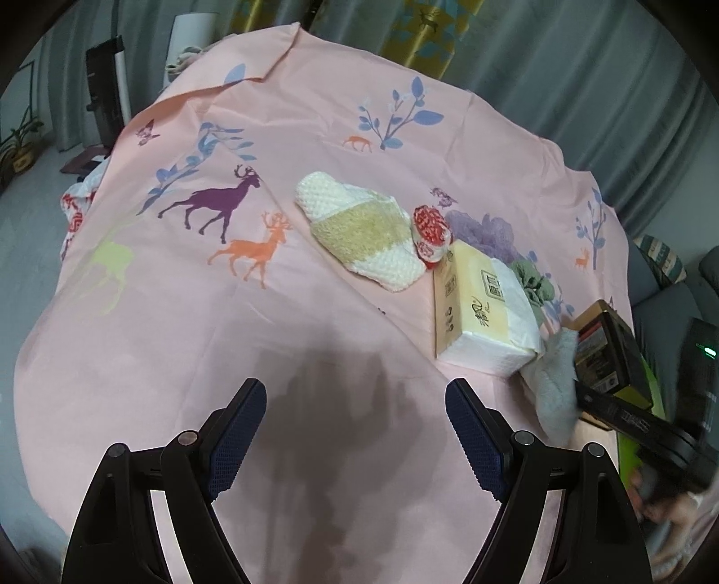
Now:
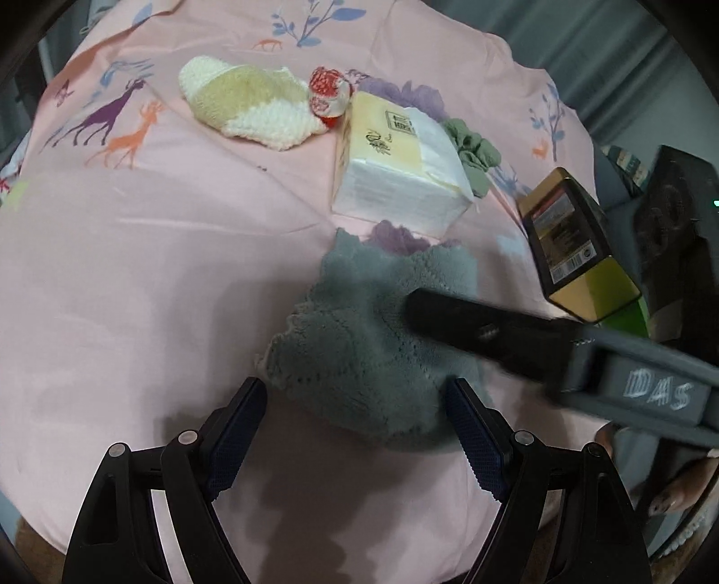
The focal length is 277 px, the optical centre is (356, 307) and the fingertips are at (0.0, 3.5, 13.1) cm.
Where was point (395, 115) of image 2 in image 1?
[487, 274]
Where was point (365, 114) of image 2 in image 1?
[468, 277]
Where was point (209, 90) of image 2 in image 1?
[337, 222]
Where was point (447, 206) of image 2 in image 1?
[519, 360]
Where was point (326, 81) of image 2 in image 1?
[435, 231]
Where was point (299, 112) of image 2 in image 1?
[411, 258]
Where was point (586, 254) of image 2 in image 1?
[611, 383]
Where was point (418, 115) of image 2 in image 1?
[501, 269]
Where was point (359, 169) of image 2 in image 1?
[466, 338]
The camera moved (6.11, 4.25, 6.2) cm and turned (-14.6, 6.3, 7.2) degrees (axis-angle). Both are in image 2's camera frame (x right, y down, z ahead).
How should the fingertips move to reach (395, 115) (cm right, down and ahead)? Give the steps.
Same point in image 1: (487, 274)
Lens distortion: too large to triangulate
Depth by eye ≈ 17.7 cm
Right of the camera ≈ 3.0 cm
Down from the camera ≈ -15.0 cm
From the fingertips = (right, down, depth) - fingertips = (3.0, -15.0, 17.7) - (0.0, 3.5, 13.1) = (3.0, -18.5, 4.6) cm
Between the fingers? no
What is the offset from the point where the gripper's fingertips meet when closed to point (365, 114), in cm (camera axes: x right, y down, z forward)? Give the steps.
Same point in image 1: (468, 277)
Lens distortion: too large to triangulate
Depth by eye ≈ 16.8 cm
Right of the camera ≈ 0.7 cm
Down from the camera ≈ -14.1 cm
From the fingertips = (right, down, depth) - fingertips = (0.7, -14.1, 16.8) - (0.0, 3.5, 13.1) = (0.7, -17.6, 3.7) cm
Between the fingers? no
